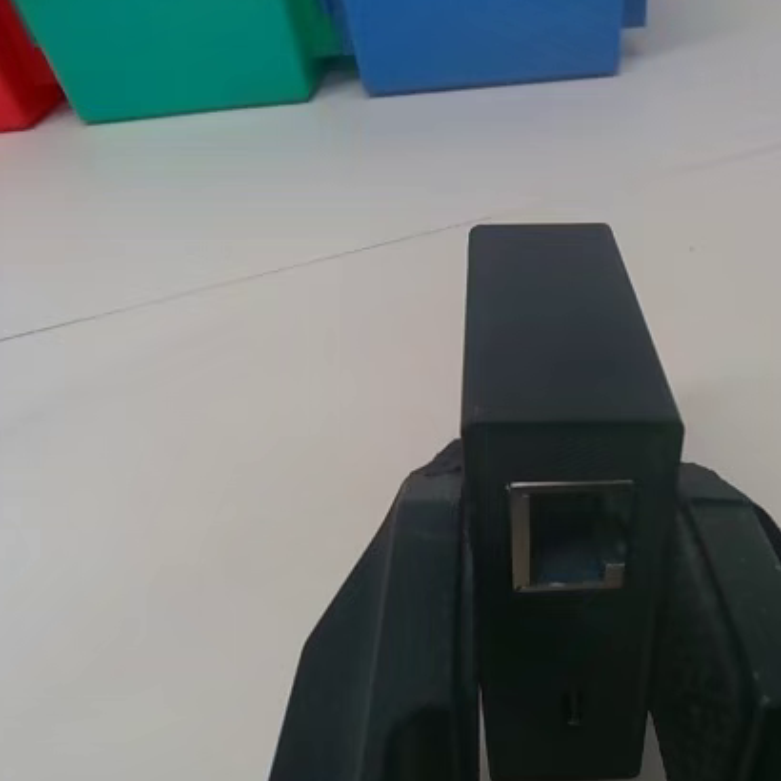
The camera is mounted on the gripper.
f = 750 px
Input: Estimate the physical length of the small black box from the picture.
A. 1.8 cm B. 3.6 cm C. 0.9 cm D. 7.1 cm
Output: D.
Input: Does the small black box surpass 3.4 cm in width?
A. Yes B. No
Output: B.
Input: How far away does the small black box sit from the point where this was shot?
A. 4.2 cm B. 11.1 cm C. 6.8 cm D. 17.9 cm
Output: C.
